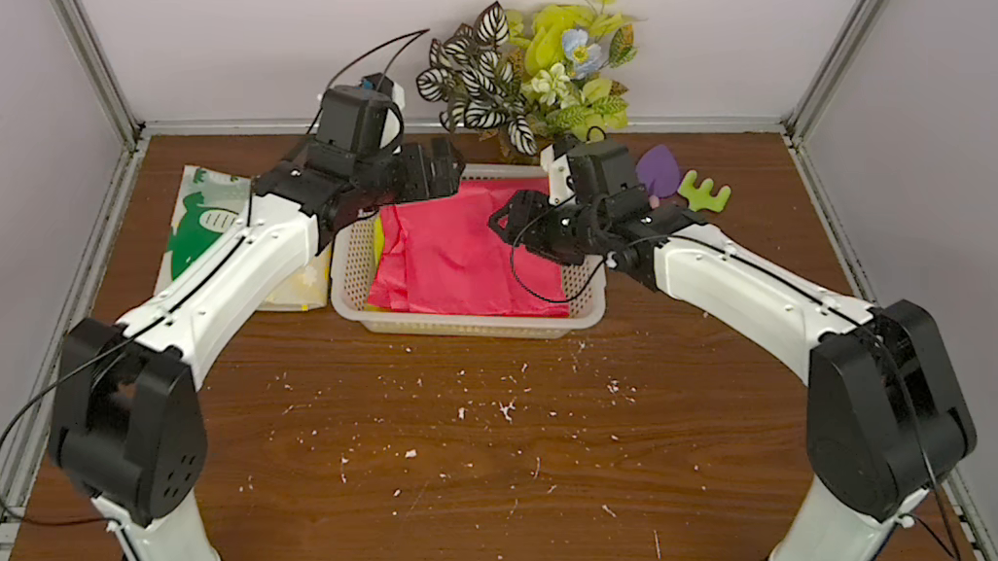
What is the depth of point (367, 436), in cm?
89.3
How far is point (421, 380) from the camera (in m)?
0.94
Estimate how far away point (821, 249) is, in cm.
108.5
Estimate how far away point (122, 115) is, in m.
1.23
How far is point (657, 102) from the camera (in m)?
1.22
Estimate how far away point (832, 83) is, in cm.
115.0
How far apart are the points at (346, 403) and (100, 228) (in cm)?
54.6
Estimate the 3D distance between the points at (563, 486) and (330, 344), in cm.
35.4
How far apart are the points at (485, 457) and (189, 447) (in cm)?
47.5
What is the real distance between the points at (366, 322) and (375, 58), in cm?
41.0
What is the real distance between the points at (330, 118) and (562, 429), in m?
0.51
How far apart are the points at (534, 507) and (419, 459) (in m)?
0.15
